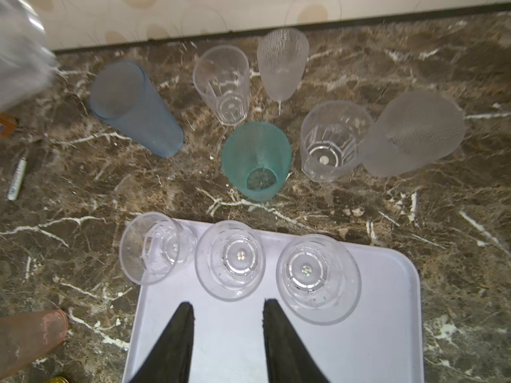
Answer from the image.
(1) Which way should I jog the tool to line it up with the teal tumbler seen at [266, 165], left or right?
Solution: Right.
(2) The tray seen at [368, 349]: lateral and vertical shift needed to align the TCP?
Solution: 0.179 meters right, 0.204 meters down.
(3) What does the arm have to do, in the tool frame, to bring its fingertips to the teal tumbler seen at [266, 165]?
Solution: 0.065 meters right, 0.038 meters down, 0.270 meters forward.
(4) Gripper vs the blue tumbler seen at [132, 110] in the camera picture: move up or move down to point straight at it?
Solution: Up.
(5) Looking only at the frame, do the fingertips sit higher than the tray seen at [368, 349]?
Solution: Yes.
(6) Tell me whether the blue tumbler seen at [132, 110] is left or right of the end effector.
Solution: Left.
